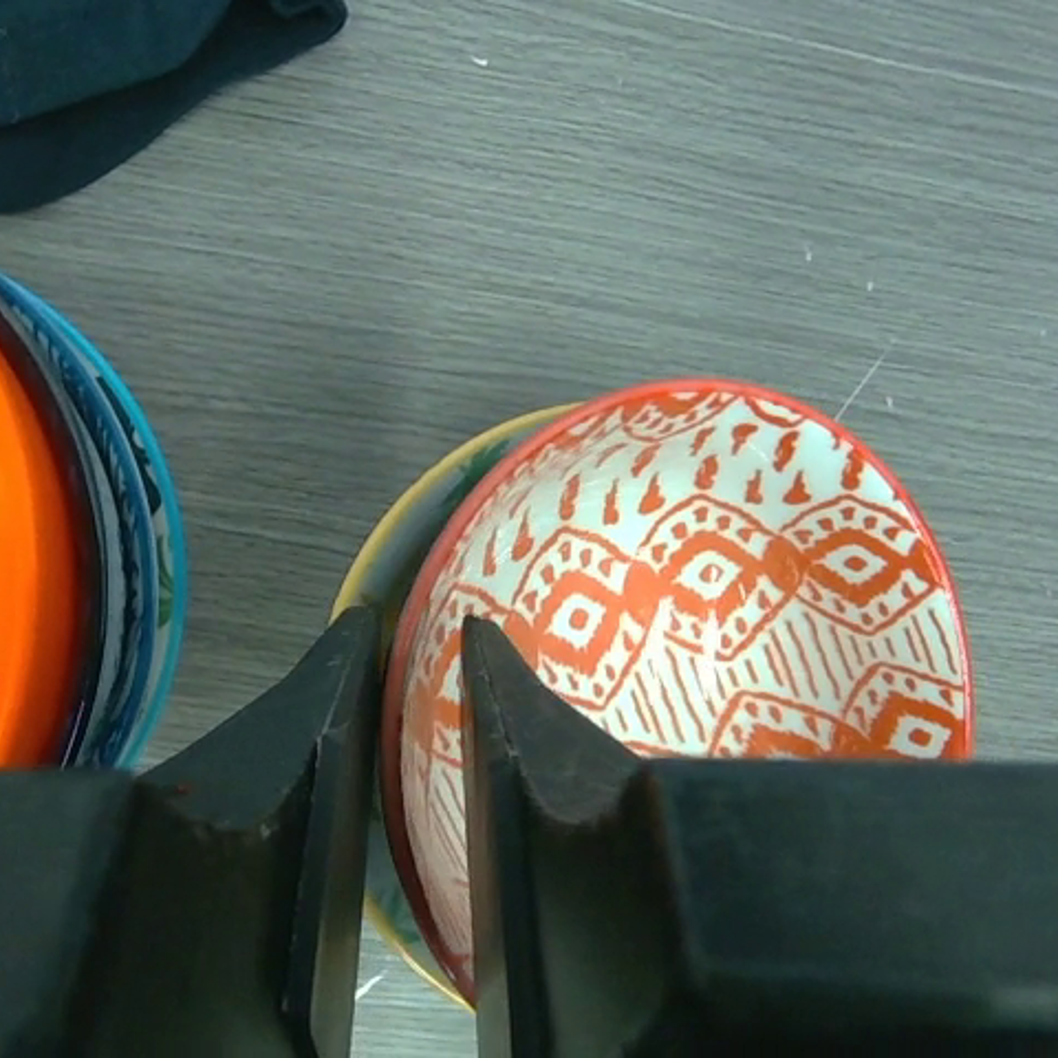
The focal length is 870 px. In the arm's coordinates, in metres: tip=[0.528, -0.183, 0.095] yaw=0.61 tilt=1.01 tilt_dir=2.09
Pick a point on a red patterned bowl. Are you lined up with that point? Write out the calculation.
Red patterned bowl: at (702, 560)
Where the gripper would land, going straight down: (417, 631)
Gap right in the picture ≈ 0.054 m
Gap up in the picture ≈ 0.013 m
Picture right, in the arm's axes = (cos(yaw), sin(yaw)) = (cos(0.61), sin(0.61)) = (0.820, 0.573)
Picture up, in the arm's axes = (-sin(yaw), cos(yaw)) = (-0.573, 0.820)
Move = gap right × picture right + gap up × picture up = 0.054 × (0.820, 0.573) + 0.013 × (-0.573, 0.820) = (0.037, 0.042) m
New position = tip + move = (0.528, -0.183) + (0.037, 0.042) = (0.565, -0.141) m
Distance to move = √(0.037² + 0.042²) = 0.056 m
Lined up (within 0.02 m)? 0.056 ≥ 0.02, so no
